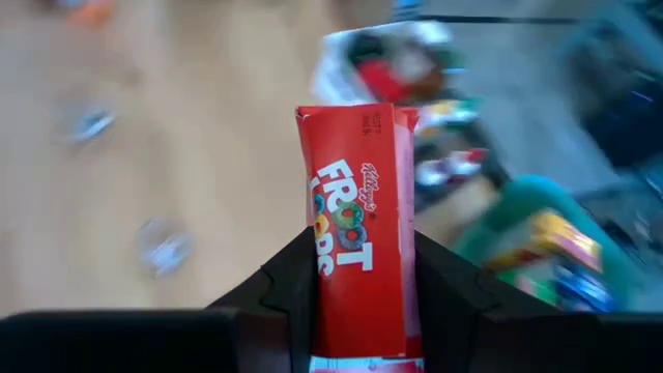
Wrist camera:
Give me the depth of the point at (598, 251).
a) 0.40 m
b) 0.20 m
a) 0.40 m
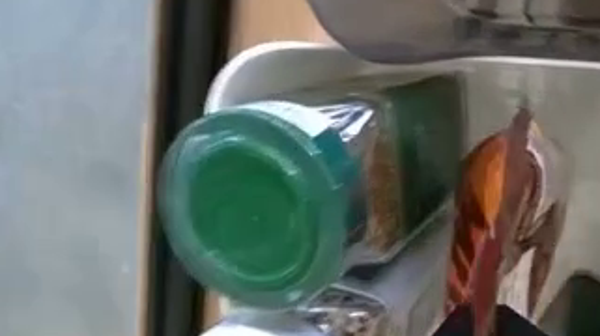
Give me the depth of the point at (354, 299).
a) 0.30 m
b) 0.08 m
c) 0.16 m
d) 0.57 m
c) 0.16 m
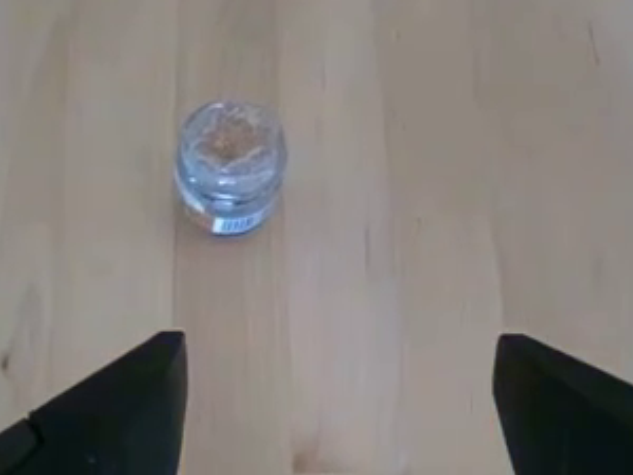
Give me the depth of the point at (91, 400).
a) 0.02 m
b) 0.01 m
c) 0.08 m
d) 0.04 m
c) 0.08 m
